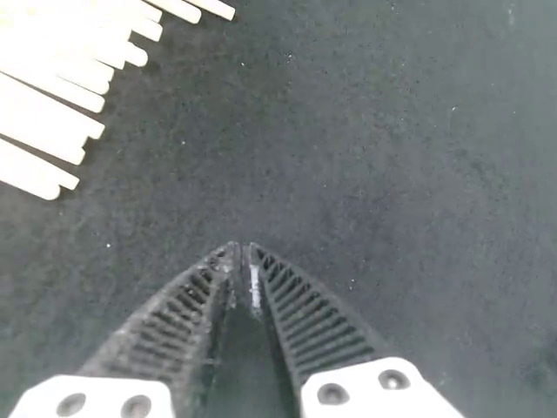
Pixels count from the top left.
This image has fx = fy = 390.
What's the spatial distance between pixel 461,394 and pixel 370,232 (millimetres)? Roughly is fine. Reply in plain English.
My estimate is 84 millimeters.
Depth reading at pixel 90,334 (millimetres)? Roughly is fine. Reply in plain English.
Somewhere near 124 millimeters.
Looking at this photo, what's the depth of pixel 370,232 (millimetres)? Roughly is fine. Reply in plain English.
Looks like 171 millimeters.
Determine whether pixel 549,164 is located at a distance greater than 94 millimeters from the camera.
yes
